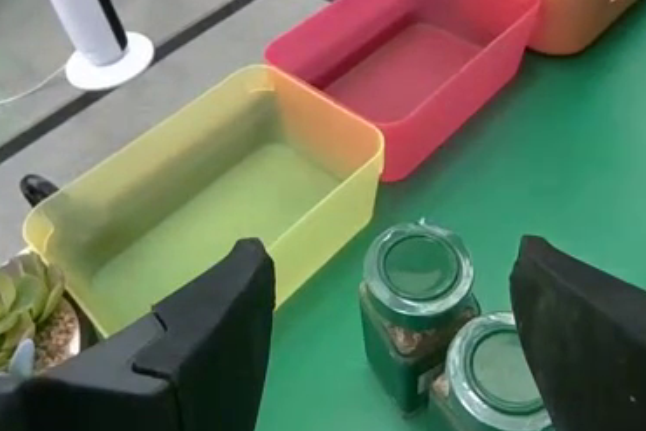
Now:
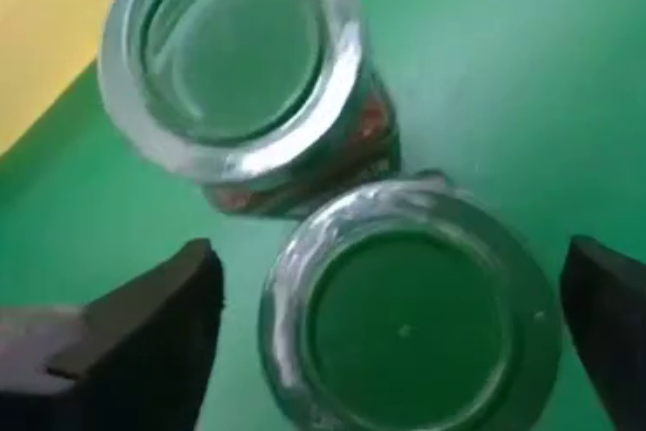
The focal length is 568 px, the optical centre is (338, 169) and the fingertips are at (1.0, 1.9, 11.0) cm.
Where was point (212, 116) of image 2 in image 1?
[405, 288]
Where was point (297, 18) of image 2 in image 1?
[447, 259]
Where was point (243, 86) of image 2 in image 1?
[420, 281]
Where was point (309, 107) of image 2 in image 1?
[448, 294]
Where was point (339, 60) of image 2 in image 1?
[464, 279]
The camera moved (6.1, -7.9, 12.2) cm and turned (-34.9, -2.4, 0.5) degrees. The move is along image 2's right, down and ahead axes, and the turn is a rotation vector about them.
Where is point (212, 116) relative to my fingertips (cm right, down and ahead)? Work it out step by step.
Same point in image 1: (405, 288)
Lens distortion: small
Corrected for the turn = (405, 288) rotated by (34.9, 2.4, -0.5) degrees = (435, -74)
Shift in x = 435 - 212 = 223 px
Pixels from centre = 435 - 338 = 97 px
Depth = (focal length · move right - pixels from centre · move ahead) / shift = (568 · 6.1 - 97 · 12.2) / 223 = (3464.8 - 1183.4) / 223 = 2281.4 / 223 = 10.2 cm
Right of the camera = (x - centre x) · depth / focal length = (212 - 338) · 10.2 / 568 = -2.3 cm
Down from the camera = (y - centre y) · depth / focal length = (116 - 169) · 10.2 / 568 = -1.0 cm
From the fingertips = (right, down, depth) - fingertips = (-2.3, -1.0, 10.2) - (1.0, 1.9, 11.0) = (-3.3, -2.9, -0.8) cm
Between the fingers? no
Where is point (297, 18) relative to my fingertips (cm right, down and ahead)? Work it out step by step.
Same point in image 1: (447, 259)
Lens distortion: small
Corrected for the turn = (447, 259) rotated by (34.9, 2.4, -0.5) degrees = (484, -109)
Shift in x = 484 - 297 = 187 px
Pixels from centre = 484 - 338 = 146 px
Depth = (focal length · move right - pixels from centre · move ahead) / shift = (568 · 6.1 - 146 · 12.2) / 187 = (3464.8 - 1781.2) / 187 = 1683.6 / 187 = 9.0 cm
Right of the camera = (x - centre x) · depth / focal length = (297 - 338) · 9.0 / 568 = -0.6 cm
Down from the camera = (y - centre y) · depth / focal length = (18 - 169) · 9.0 / 568 = -2.4 cm
From the fingertips = (right, down, depth) - fingertips = (-0.6, -2.4, 9.0) - (1.0, 1.9, 11.0) = (-1.6, -4.3, -2.0) cm
Between the fingers? no
